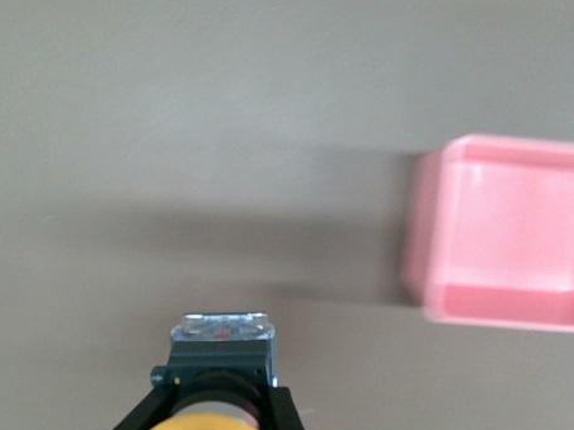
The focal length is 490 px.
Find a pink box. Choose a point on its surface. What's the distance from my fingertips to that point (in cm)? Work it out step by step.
Where the fingertips would meet: pixel (222, 415), depth ≈ 16.4 cm
Pink box: pixel (532, 235), depth ≈ 35.6 cm
Forward = object depth − fingertip depth = 35.6 − 16.4 = 19.2 cm
Right of the fingertips ≈ 21.3 cm
Down from the fingertips ≈ -6.1 cm
Distance = √(forward² + right² + down²) = √(19.2² + 21.3² + (-6.1)²) = 29.3 cm
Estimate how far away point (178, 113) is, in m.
0.339
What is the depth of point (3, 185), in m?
0.342
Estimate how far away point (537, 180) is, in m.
0.350
